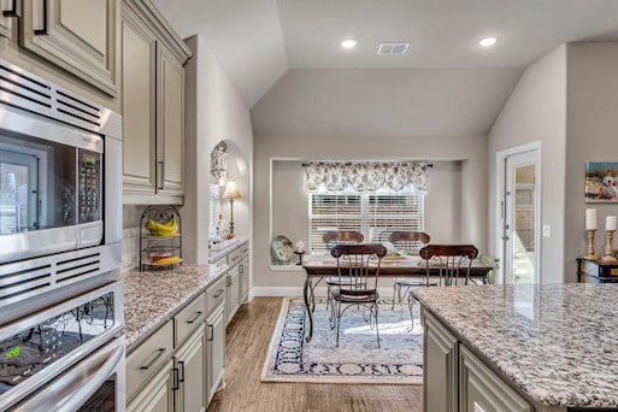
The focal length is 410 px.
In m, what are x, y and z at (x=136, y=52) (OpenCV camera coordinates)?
(-0.96, -0.85, 2.31)

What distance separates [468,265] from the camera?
3.95 metres

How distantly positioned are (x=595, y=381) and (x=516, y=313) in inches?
24.9

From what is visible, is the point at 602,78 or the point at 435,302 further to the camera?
the point at 602,78

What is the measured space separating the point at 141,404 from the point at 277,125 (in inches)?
183

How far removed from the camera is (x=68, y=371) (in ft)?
2.82

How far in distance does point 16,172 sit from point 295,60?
14.1ft

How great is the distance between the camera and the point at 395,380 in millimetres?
3143

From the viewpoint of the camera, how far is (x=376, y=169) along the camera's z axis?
622cm

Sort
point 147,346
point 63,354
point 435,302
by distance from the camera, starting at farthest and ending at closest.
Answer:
point 435,302, point 147,346, point 63,354

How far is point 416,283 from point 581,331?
3.47 meters

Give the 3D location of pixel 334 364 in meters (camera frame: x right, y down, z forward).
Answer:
(0.21, 1.33, 3.44)

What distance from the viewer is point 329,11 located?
3524 mm

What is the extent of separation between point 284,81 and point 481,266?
10.1ft

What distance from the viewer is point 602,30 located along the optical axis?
12.8 ft

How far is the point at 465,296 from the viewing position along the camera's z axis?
6.41ft

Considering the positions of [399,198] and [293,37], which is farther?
[399,198]

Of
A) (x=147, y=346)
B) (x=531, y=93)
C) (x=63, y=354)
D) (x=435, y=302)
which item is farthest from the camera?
(x=531, y=93)

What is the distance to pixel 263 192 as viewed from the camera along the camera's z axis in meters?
5.92

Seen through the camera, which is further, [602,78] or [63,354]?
[602,78]

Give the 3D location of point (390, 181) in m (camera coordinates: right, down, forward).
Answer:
(1.22, -0.37, 6.21)

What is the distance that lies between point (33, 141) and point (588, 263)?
450cm

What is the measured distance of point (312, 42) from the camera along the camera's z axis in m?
4.18
